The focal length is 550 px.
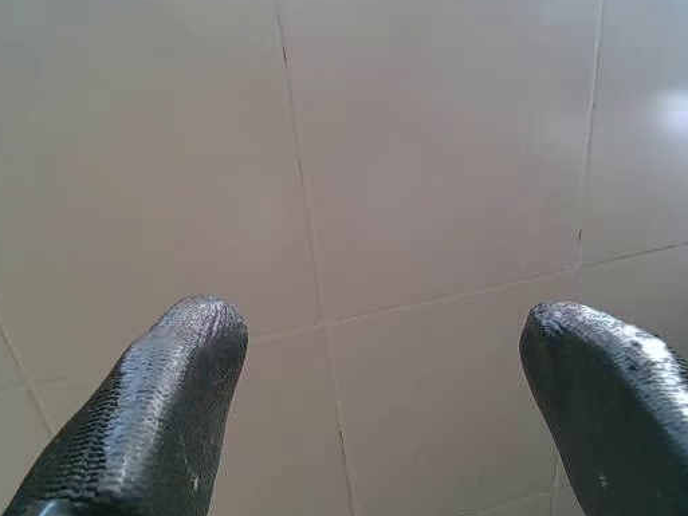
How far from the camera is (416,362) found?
1.324 ft

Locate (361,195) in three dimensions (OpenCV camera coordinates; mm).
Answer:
(11, -39, 334)

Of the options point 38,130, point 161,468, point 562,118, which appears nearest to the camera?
point 161,468

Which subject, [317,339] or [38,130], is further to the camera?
[317,339]

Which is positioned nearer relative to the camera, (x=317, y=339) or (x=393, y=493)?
(x=317, y=339)

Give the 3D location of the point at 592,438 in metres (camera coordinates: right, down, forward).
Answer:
(0.036, 0.026, 0.078)

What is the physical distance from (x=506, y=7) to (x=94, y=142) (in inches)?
9.27

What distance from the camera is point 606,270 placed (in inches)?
15.82

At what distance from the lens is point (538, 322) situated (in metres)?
0.092

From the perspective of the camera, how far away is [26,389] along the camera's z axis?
0.349m

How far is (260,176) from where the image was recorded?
0.316 m

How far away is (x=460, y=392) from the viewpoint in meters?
0.426

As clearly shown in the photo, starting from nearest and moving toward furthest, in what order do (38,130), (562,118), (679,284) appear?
(38,130), (562,118), (679,284)

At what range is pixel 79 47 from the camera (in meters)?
0.269

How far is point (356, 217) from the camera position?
0.341m

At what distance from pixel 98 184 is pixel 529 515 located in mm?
477

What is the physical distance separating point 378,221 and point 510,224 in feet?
0.303

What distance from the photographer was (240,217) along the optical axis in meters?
0.326

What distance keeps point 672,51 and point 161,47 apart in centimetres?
30.1

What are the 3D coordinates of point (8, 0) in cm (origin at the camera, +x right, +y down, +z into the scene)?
(-15.6, -12.0, 25.5)

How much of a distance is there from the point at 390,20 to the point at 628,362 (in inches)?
10.30

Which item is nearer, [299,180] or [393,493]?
[299,180]
